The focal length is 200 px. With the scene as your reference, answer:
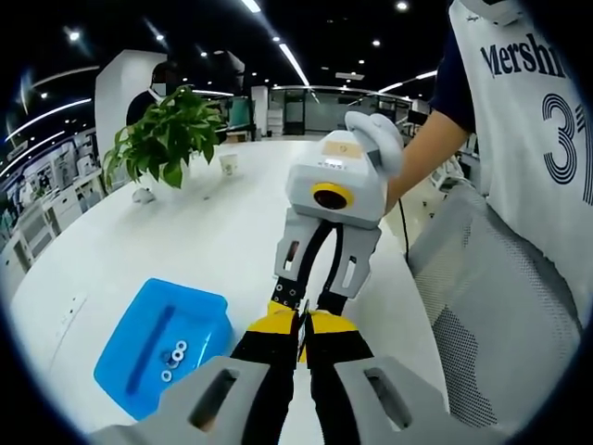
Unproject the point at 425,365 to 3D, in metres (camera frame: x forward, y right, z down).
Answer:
(0.144, 0.143, 0.162)

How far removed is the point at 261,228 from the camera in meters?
0.392

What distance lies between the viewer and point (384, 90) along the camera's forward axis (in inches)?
177.97

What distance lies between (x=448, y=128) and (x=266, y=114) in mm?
6125

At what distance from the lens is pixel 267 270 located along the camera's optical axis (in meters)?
0.293

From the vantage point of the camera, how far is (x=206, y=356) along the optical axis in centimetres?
13.2

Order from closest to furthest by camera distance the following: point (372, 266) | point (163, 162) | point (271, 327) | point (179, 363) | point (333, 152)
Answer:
1. point (271, 327)
2. point (333, 152)
3. point (179, 363)
4. point (372, 266)
5. point (163, 162)

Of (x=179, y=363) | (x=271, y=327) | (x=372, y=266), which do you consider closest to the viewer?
(x=271, y=327)

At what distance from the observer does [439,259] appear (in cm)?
25.3

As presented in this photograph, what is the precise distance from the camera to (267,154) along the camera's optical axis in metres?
1.044

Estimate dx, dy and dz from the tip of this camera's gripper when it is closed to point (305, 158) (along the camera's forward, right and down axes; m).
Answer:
(0.004, 0.000, -0.101)

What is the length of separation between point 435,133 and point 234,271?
359mm

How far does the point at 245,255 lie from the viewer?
0.321 meters

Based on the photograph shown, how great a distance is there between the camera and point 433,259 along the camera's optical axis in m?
0.267

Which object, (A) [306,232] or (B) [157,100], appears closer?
(A) [306,232]

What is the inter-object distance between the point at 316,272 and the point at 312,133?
19.355 ft

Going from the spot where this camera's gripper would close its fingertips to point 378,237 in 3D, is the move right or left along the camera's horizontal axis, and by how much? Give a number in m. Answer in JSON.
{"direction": "right", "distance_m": 0.063}

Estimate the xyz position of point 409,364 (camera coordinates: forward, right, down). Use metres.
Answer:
(0.151, 0.122, 0.158)

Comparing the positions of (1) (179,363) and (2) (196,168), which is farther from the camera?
(2) (196,168)

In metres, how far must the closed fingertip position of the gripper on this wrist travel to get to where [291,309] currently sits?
0.038

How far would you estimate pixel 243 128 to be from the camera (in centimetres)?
154.8

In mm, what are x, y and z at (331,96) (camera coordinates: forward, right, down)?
(4873, 916, -3779)

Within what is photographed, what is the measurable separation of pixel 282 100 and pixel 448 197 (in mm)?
6122

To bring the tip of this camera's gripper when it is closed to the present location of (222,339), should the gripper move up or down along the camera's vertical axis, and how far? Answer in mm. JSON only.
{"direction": "down", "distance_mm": 66}

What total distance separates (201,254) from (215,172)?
1.775ft

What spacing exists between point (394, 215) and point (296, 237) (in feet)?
7.381

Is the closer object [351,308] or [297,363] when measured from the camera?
[297,363]
